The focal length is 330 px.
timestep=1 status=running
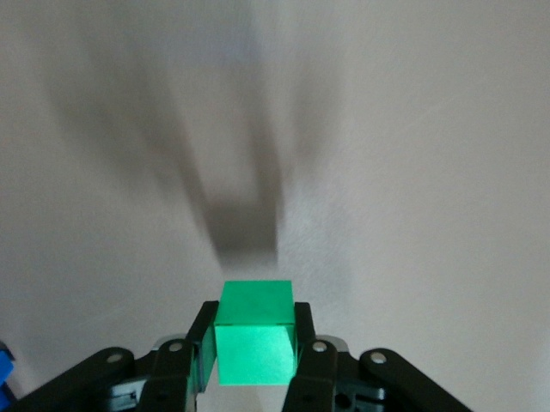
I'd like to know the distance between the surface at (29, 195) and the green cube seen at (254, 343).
They're about 5.9 in apart.
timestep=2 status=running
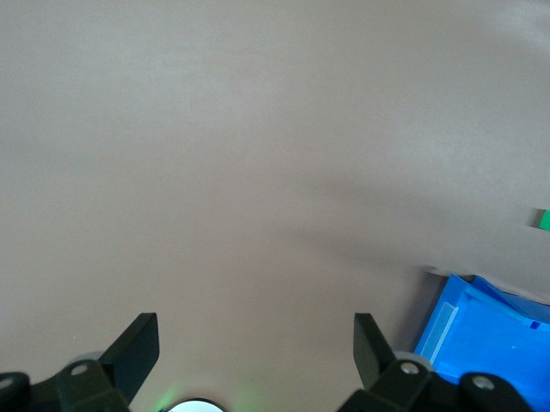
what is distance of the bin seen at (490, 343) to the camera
It's 25.9 in away.
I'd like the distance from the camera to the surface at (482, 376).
Depth: 3.8 in.
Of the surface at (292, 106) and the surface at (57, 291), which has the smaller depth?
The surface at (292, 106), I think.
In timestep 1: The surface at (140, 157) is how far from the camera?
Around 6.9 in.
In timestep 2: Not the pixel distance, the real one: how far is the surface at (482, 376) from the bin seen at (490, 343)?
About 27.6 in, straight-line.
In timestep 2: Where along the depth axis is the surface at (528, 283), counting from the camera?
24.9 in.
